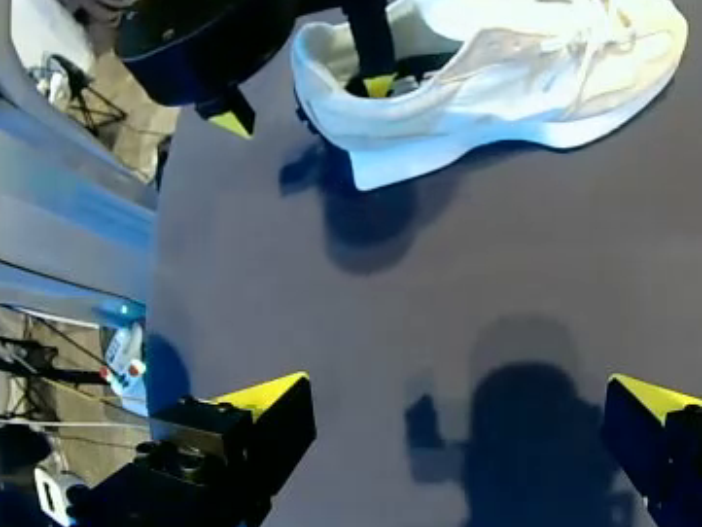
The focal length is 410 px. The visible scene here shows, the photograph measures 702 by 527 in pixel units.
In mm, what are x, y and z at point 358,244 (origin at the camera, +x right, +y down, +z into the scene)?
(6, -14, 300)

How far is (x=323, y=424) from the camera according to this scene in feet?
0.930

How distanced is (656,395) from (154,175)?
1.225 m

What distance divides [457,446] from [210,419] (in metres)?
0.207

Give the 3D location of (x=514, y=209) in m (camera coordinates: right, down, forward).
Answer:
(0.110, -0.037, 0.259)

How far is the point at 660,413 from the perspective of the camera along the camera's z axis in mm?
72

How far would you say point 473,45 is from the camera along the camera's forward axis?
0.595ft

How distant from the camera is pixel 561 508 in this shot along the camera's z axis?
0.206 m

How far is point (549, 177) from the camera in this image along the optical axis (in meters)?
0.253

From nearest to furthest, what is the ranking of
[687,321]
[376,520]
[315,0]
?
[315,0] < [687,321] < [376,520]

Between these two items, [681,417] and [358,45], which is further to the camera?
[358,45]

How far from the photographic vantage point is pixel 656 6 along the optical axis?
183 mm

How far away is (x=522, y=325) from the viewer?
0.793ft

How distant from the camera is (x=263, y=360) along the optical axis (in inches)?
12.35

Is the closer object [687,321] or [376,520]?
[687,321]

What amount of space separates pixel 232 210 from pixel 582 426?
0.325 metres

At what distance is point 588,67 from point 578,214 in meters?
0.100

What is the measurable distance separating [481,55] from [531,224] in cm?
12.0

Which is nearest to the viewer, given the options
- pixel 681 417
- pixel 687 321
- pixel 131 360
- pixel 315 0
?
pixel 681 417

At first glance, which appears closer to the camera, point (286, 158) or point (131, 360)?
point (286, 158)

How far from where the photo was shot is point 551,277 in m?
0.240

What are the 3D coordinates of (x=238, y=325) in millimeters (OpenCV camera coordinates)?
(-96, 51, 330)

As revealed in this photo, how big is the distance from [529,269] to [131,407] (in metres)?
1.083
